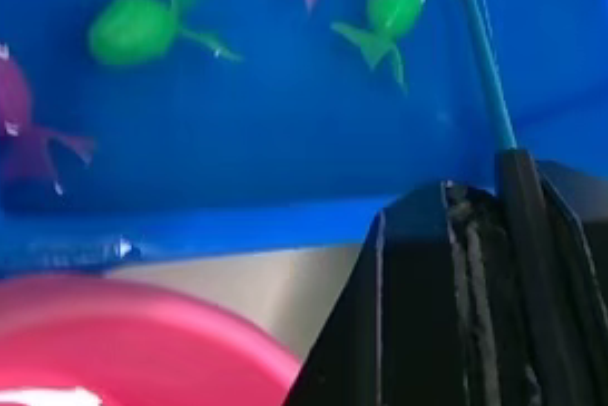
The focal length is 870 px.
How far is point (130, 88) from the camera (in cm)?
21.9
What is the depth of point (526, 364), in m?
0.064
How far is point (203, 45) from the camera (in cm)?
23.5
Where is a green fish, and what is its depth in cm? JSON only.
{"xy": [395, 3], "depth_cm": 26.5}
